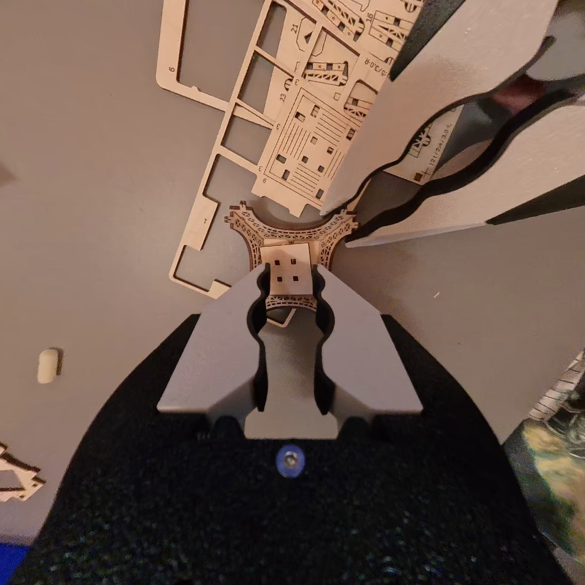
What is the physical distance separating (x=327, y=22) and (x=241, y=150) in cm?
7.4

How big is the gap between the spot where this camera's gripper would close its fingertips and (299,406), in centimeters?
13.2

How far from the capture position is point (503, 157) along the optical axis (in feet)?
0.281

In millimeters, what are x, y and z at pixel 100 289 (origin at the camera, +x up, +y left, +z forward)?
(2, 134, 170)

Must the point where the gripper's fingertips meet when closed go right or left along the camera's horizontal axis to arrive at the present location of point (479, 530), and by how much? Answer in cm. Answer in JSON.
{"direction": "right", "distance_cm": 3.2}

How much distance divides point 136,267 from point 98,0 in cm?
13.4

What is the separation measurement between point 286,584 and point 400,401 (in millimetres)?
44

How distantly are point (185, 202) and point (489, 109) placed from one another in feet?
0.624

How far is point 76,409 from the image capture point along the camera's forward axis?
20.5 centimetres

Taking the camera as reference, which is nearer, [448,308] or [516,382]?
[448,308]

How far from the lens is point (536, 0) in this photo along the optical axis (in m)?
0.064

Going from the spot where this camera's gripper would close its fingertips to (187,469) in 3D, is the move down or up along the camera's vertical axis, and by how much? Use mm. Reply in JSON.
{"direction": "down", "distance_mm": 49}

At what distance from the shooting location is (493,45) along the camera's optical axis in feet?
0.234

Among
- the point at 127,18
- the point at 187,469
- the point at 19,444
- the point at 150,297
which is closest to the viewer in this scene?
the point at 187,469

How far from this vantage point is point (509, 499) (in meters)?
0.048

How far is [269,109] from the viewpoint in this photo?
138 millimetres

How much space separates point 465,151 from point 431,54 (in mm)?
69

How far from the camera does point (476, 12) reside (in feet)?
0.225

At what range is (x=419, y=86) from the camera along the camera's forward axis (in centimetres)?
8.3

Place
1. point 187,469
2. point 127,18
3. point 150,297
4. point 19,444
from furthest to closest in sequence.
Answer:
point 19,444, point 150,297, point 127,18, point 187,469

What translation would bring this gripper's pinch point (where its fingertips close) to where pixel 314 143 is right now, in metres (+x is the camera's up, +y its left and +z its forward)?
(0.074, -0.013, -0.007)

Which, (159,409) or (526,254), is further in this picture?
(526,254)

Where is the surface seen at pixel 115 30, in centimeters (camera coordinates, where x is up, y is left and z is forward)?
(13.2, 8.9, 12.4)

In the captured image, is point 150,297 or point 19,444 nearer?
point 150,297

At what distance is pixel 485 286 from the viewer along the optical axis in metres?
0.185

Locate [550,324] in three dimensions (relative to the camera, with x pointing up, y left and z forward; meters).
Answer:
(-0.026, -0.209, 0.199)
